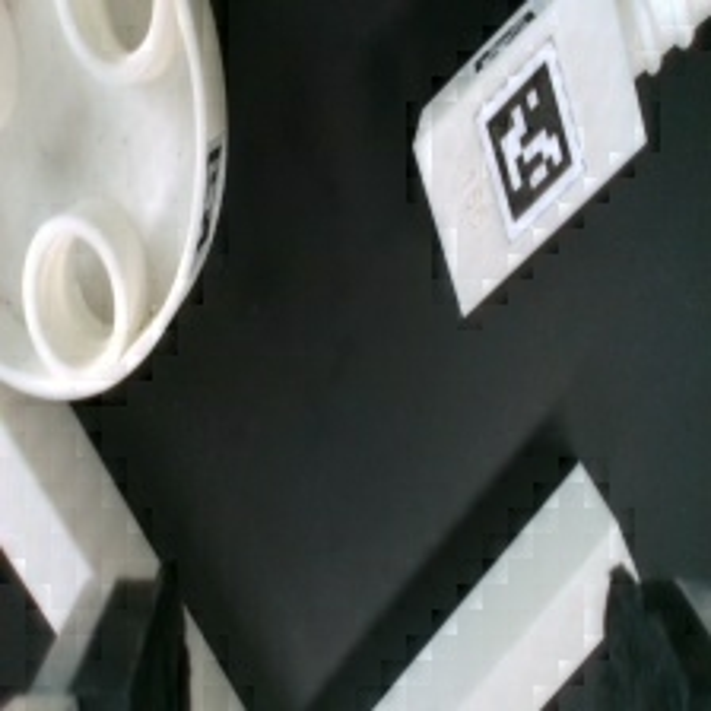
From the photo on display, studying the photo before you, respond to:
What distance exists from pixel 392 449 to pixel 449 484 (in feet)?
0.085

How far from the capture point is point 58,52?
16.7cm

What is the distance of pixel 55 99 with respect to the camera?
0.169 meters

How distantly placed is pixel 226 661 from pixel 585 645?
5.77 inches

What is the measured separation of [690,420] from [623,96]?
0.100 m

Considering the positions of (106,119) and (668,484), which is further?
(668,484)

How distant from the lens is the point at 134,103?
171 millimetres

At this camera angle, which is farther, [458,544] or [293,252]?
[458,544]

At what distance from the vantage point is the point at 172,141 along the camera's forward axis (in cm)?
17.3

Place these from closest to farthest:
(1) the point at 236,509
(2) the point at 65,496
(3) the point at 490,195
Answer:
(3) the point at 490,195, (2) the point at 65,496, (1) the point at 236,509

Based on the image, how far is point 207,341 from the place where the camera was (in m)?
0.196

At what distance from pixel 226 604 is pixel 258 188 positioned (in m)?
0.101

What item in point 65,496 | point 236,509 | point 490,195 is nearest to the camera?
point 490,195

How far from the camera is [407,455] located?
0.207 metres

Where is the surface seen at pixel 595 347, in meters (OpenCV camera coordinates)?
(0.094, -0.001, 0.202)

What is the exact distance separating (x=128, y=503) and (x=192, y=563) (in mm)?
29

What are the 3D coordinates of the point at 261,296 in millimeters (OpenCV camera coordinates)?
(-38, -12, 194)

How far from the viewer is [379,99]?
0.184 m

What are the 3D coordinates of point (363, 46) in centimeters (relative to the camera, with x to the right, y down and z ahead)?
(0.1, -6.1, 18.0)

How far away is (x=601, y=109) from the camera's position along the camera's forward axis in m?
0.154

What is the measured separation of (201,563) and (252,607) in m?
0.024

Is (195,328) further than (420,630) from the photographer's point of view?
No

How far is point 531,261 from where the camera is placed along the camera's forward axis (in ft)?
0.642
